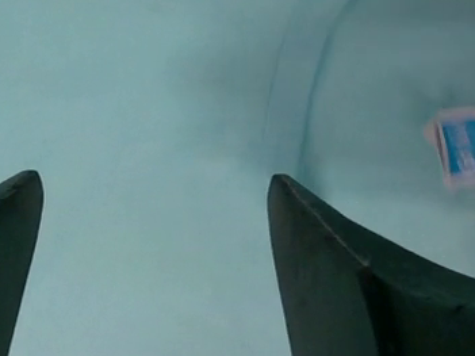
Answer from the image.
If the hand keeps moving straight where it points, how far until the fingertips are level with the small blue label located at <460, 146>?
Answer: around 0.039 m
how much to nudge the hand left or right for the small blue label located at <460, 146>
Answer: right by 0.114 m
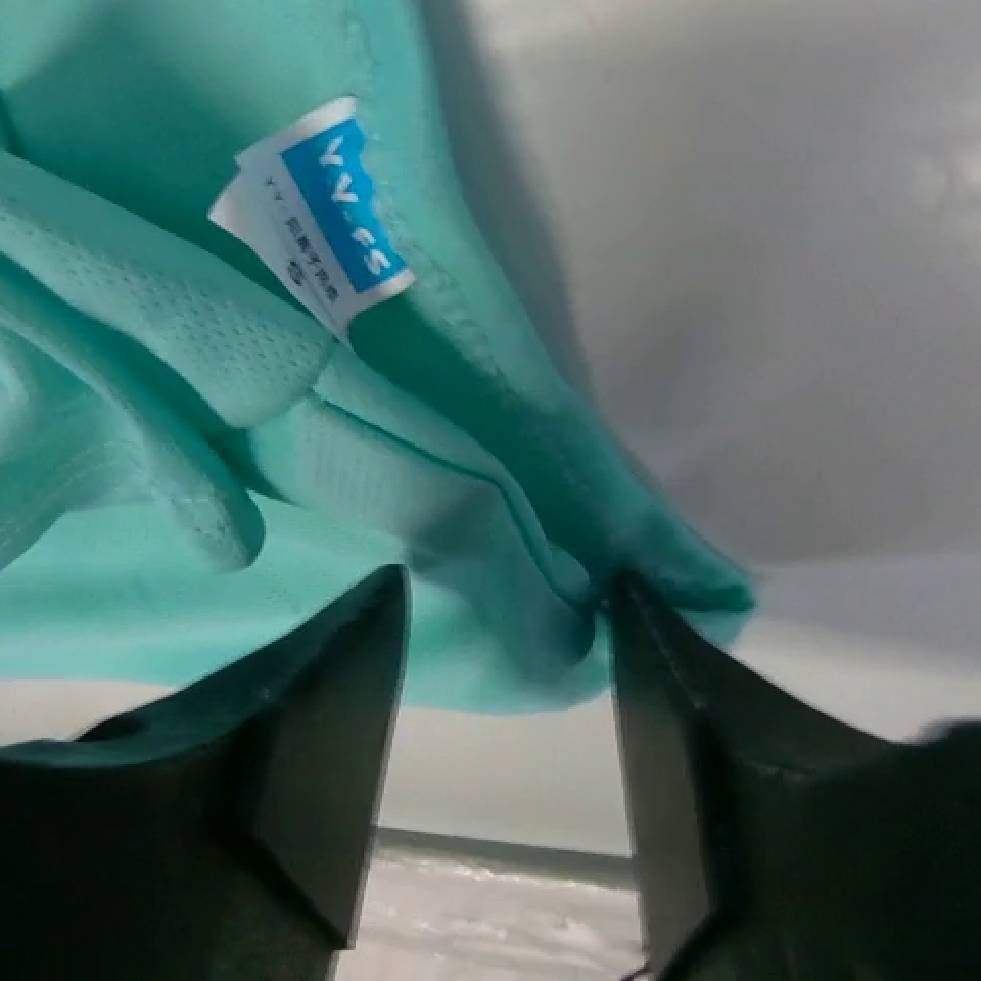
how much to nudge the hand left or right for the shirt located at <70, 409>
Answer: left by 0.061 m
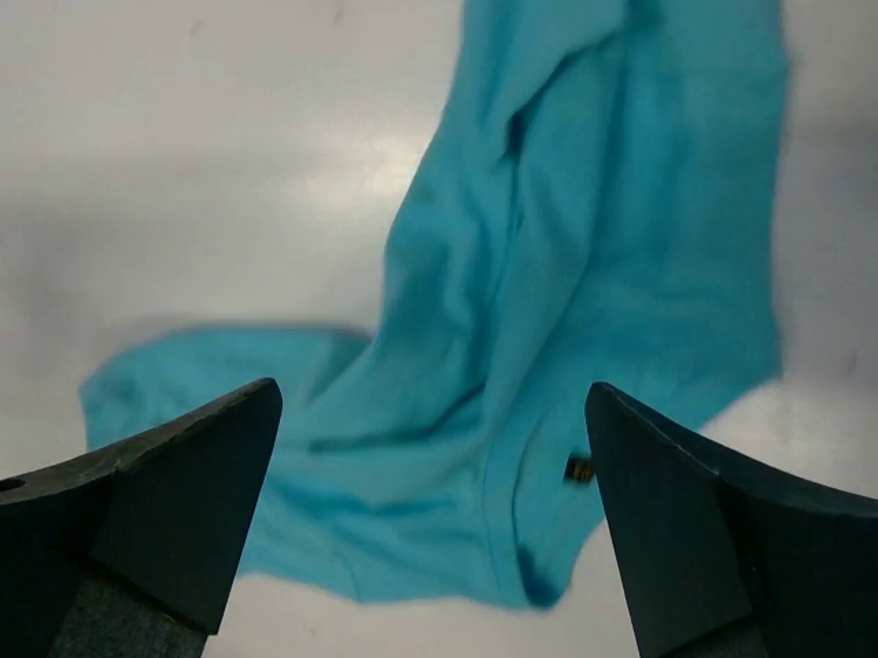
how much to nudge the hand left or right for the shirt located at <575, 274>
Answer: right by 0.062 m
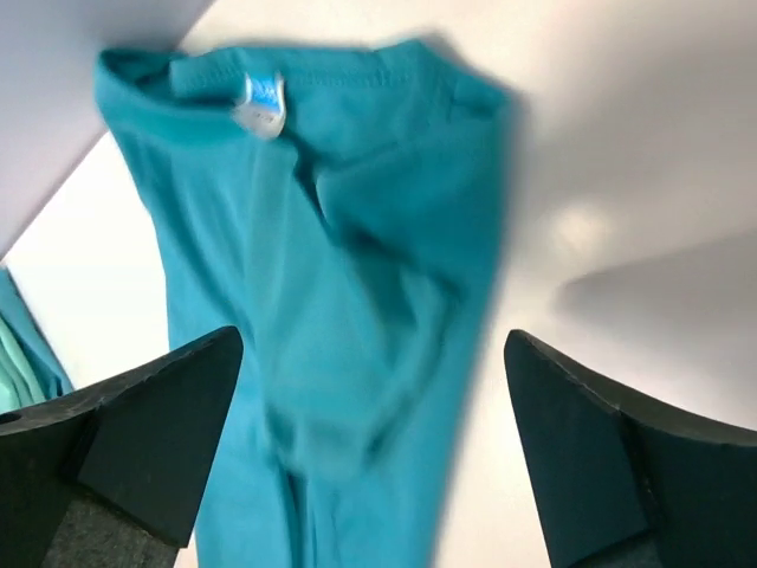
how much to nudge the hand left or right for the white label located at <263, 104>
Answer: left by 0.051 m
